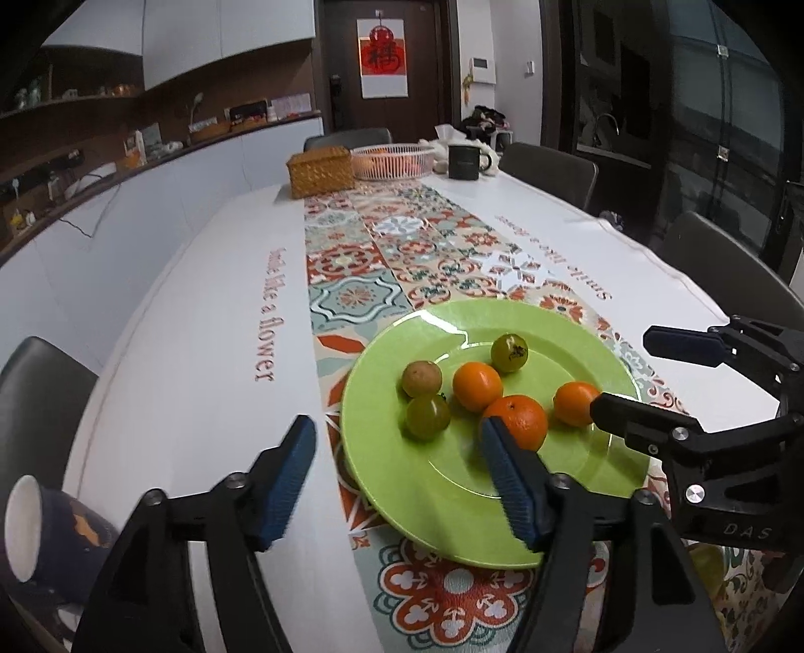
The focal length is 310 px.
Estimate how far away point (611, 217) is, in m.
1.75
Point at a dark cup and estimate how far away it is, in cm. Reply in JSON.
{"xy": [465, 157], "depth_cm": 67.8}
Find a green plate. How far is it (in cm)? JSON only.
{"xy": [433, 491], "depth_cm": 15.6}
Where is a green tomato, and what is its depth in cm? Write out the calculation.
Position in the image: (509, 350)
Edge pixels: (505, 334), (514, 371)
Apparent size = √((514 - 505)² + (371 - 334)²) = 38 px
Physical size ≈ 2.8 cm
Distance from the camera = focal length × physical size / apparent size = 310 × 2.8 / 38 = 22.8 cm
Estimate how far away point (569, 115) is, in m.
1.26
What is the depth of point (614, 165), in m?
1.59
